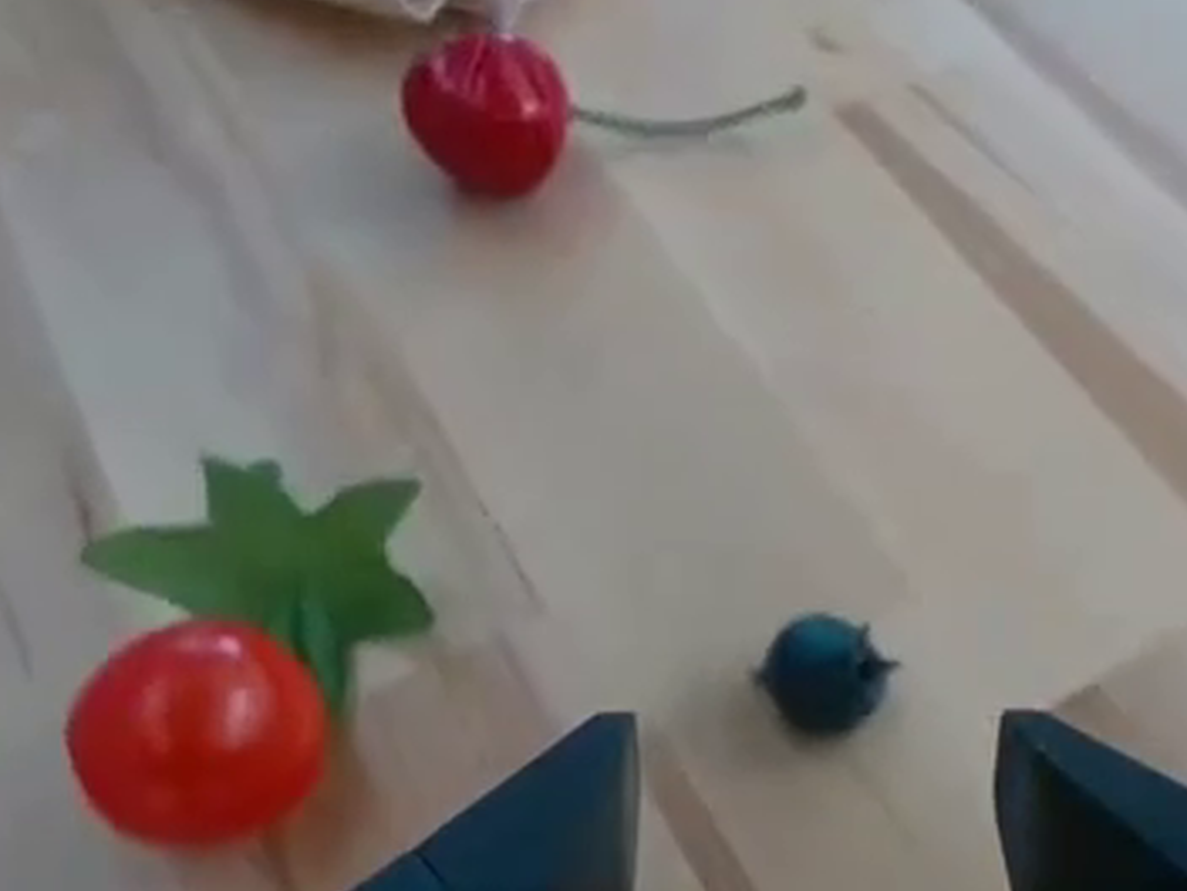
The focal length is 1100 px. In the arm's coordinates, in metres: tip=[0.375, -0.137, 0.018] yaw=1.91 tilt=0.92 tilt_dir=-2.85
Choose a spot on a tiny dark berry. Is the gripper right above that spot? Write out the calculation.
Tiny dark berry: at (824, 673)
Spot straight below the gripper: (807, 841)
Error right in the image ≈ 0.002 m
Error up in the image ≈ 0.021 m
Image right, in the arm's axes = (cos(yaw), sin(yaw)) = (cos(1.91), sin(1.91)) = (-0.333, 0.943)
Image up, in the arm's axes = (-sin(yaw), cos(yaw)) = (-0.943, -0.333)
Move = error right · image right + error up · image up = 0.002 · (-0.333, 0.943) + 0.021 · (-0.943, -0.333) = (-0.020, -0.005) m
Target = tip + move = (0.375, -0.137) + (-0.020, -0.005) = (0.355, -0.142) m
Distance to move = √((-0.020)² + (-0.005)²) = 0.021 m
Lined up (within 0.02 m)? 0.021 ≥ 0.02, so no
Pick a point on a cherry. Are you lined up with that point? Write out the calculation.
Cherry: at (487, 113)
Spot straight below the gripper: (807, 841)
Error right in the image ≈ -0.049 m
Error up in the image ≈ 0.107 m
Image right, in the arm's axes = (cos(yaw), sin(yaw)) = (cos(1.91), sin(1.91)) = (-0.333, 0.943)
Image up, in the arm's axes = (-sin(yaw), cos(yaw)) = (-0.943, -0.333)
Move = error right · image right + error up · image up = -0.049 · (-0.333, 0.943) + 0.107 · (-0.943, -0.333) = (-0.085, -0.082) m
Target = tip + move = (0.375, -0.137) + (-0.085, -0.082) = (0.290, -0.219) m
Distance to move = √((-0.085)² + (-0.082)²) = 0.118 m
Lined up (within 0.02 m)? 0.118 ≥ 0.02, so no
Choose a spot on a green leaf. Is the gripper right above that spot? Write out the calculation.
Green leaf: at (271, 561)
Spot straight below the gripper: (807, 841)
Error right in the image ≈ -0.068 m
Error up in the image ≈ 0.032 m
Image right, in the arm's axes = (cos(yaw), sin(yaw)) = (cos(1.91), sin(1.91)) = (-0.333, 0.943)
Image up, in the arm's axes = (-sin(yaw), cos(yaw)) = (-0.943, -0.333)
Move = error right · image right + error up · image up = -0.068 · (-0.333, 0.943) + 0.032 · (-0.943, -0.333) = (-0.008, -0.075) m
Target = tip + move = (0.375, -0.137) + (-0.008, -0.075) = (0.367, -0.212) m
Distance to move = √((-0.008)² + (-0.075)²) = 0.075 m
Lined up (within 0.02 m)? 0.075 ≥ 0.02, so no
